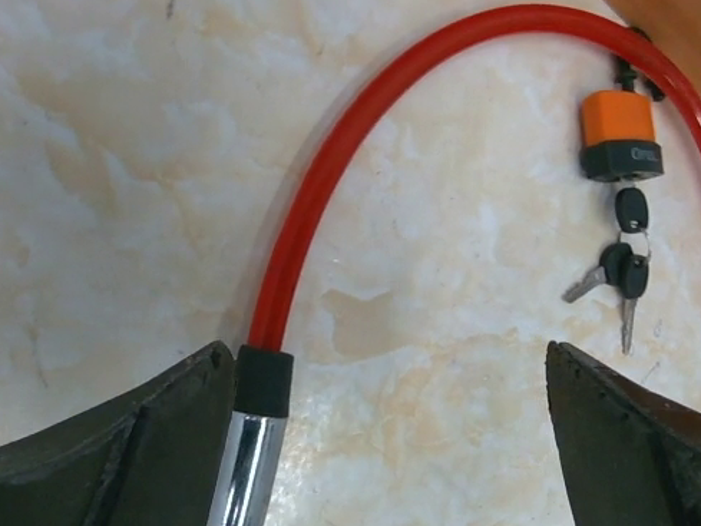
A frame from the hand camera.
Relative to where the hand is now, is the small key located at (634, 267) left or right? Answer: Right.
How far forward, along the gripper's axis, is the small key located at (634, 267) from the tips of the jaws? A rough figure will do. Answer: 12cm.
